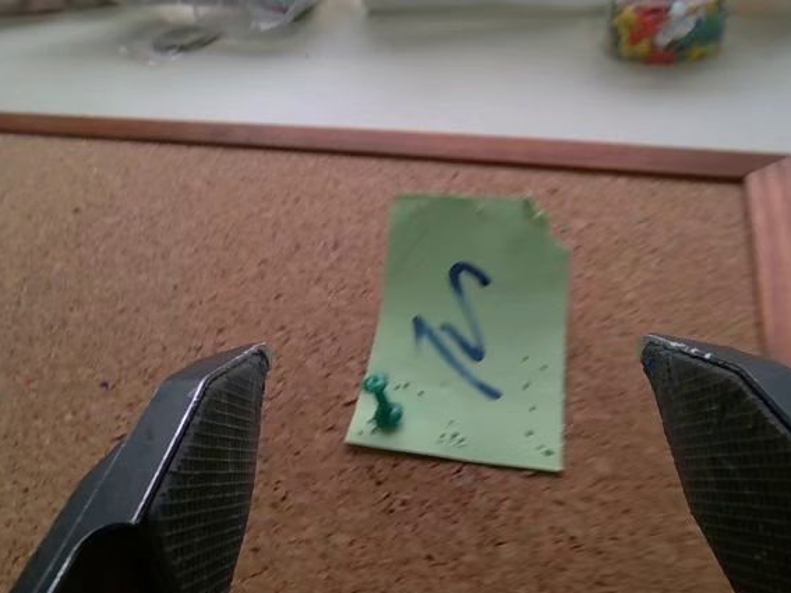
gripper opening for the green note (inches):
2.0
